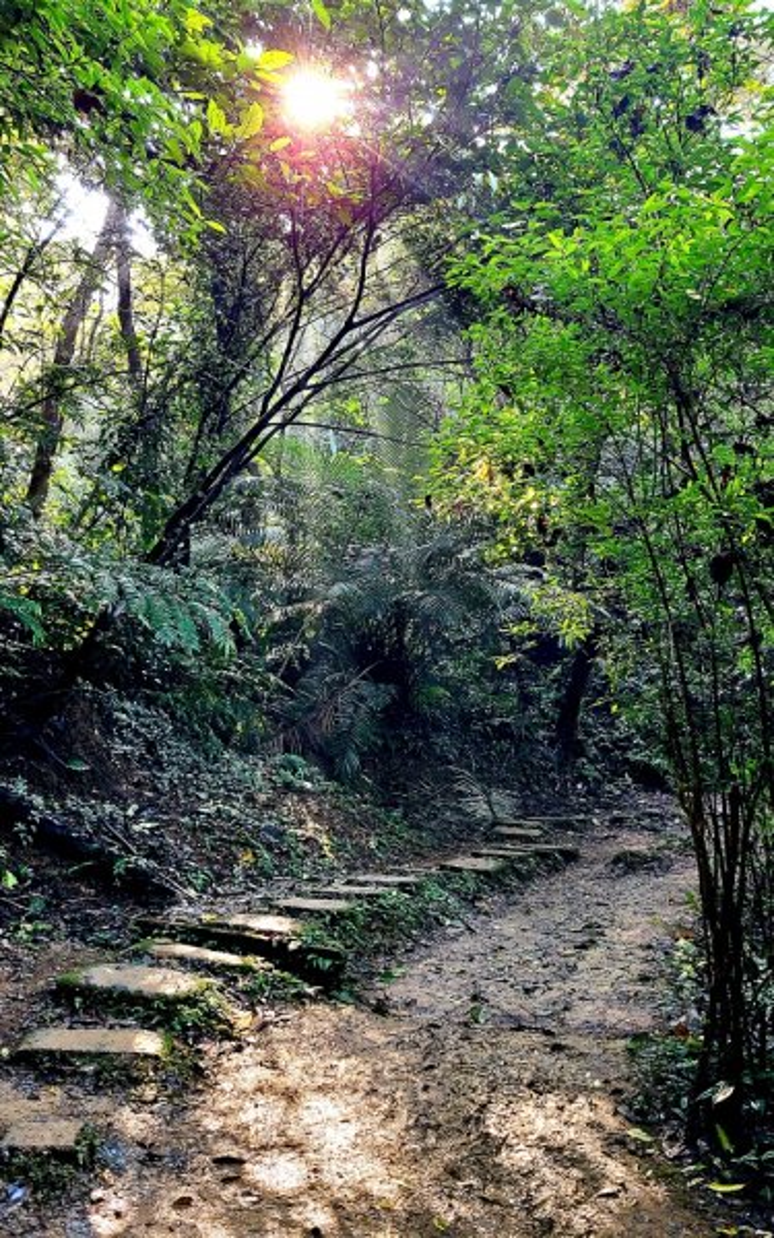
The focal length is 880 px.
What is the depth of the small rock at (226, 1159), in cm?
248.6
